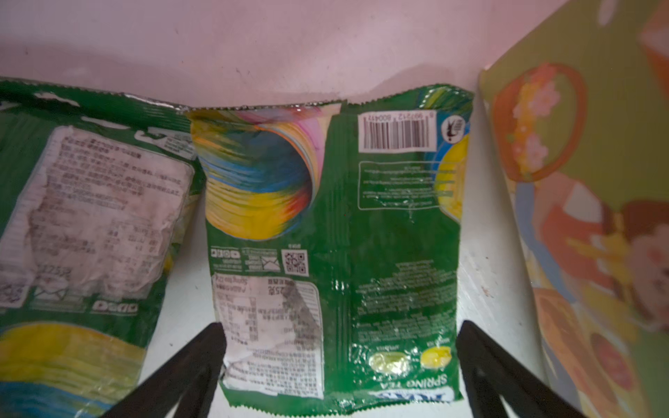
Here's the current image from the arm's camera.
how far is the hand from the green packet at x=335, y=183 at the finger tips
Use inches.
2.4in
